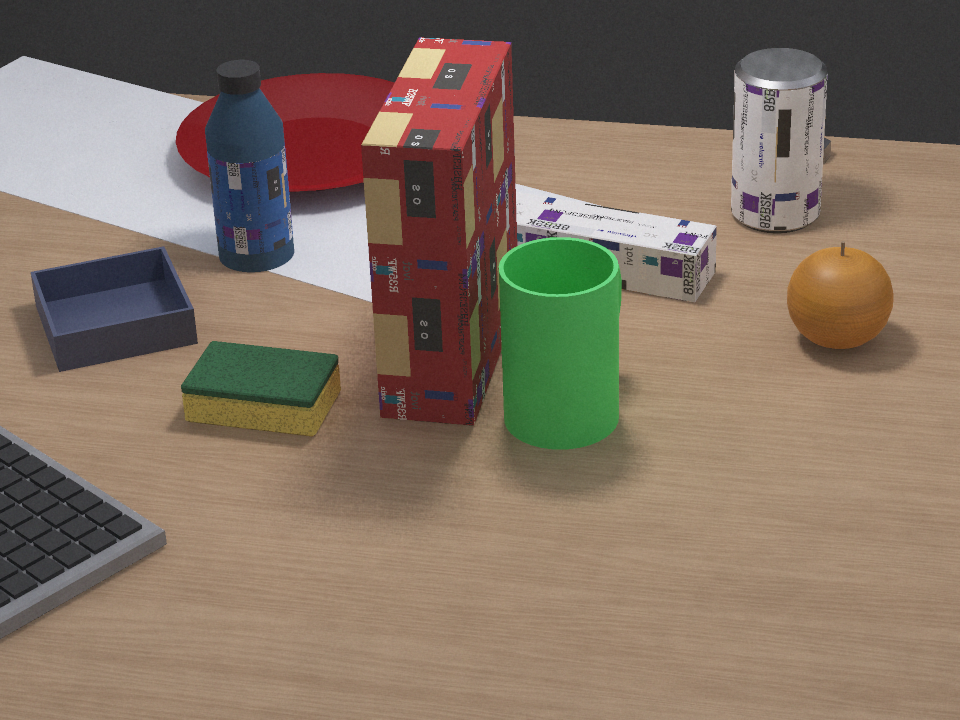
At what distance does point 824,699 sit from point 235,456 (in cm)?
42.2

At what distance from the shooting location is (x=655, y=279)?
156.6 centimetres

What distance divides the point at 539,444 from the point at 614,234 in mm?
215

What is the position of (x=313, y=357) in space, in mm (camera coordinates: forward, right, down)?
(1467, -109, -2)

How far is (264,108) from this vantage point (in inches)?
61.96

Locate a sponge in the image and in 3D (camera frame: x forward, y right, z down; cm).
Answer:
(261, 388), at (143.7, -14.0, 1.8)

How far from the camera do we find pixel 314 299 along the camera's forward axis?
158.7 cm

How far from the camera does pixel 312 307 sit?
1.578 metres

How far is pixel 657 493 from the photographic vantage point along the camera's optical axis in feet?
4.504

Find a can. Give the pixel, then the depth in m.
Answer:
(778,139), 1.600 m

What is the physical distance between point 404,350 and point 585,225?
22.2cm

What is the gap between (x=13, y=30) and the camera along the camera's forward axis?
2240mm

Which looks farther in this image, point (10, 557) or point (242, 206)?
point (242, 206)

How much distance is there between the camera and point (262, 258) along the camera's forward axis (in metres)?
1.617

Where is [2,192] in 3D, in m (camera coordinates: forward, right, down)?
(1.744, -0.372, -0.131)

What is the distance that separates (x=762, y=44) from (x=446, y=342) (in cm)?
77.2

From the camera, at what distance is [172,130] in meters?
1.825

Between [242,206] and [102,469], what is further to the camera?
[242,206]
